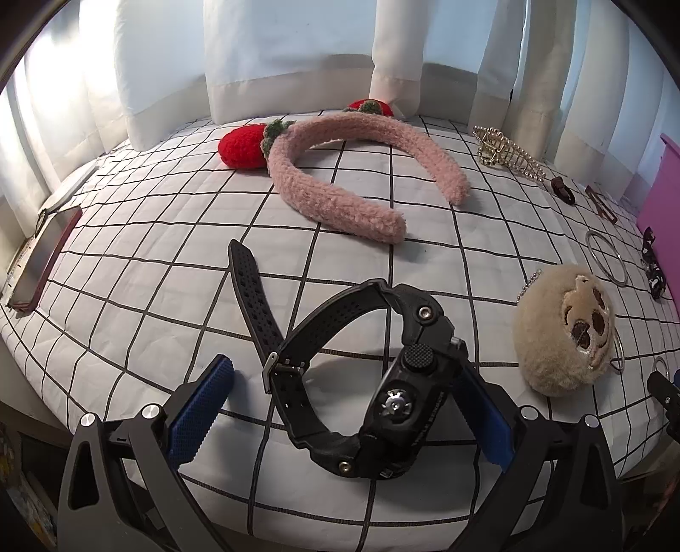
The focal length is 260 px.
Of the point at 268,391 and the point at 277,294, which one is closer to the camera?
the point at 268,391

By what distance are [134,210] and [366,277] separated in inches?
9.03

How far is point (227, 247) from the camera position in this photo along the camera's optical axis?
15.5cm

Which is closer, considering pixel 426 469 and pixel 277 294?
pixel 426 469

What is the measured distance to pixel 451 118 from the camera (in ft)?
1.01

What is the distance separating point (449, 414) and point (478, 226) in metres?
0.13

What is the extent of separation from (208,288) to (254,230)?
0.05 m

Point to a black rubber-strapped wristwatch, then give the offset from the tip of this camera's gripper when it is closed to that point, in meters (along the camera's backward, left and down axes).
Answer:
[366, 382], offset (0.022, -0.012, 0.009)

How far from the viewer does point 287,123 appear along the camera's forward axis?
0.20 meters

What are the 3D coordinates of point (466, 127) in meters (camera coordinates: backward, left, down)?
(-0.301, -0.186, -0.231)

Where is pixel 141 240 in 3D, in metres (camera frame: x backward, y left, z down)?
(-0.162, 0.159, -0.035)

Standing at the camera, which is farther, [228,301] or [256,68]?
[256,68]

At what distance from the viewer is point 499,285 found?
13.8 centimetres

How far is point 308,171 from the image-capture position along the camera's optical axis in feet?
0.67

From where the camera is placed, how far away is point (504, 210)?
0.18 metres

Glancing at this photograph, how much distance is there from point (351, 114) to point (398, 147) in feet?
0.19

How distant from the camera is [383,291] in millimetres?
90

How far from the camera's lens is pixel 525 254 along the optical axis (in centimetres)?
15.3
